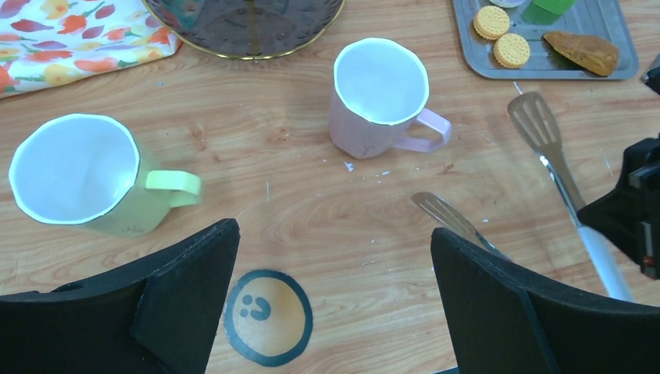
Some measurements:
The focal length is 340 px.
Is this statement true or false: the pink mug near x=381, y=77 is not to the right of the yellow-green mug near x=90, y=183?
false
Hit the yellow-green mug near x=90, y=183 sideways toward the nearest side edge of the frame. Which way is that, left or right?
left
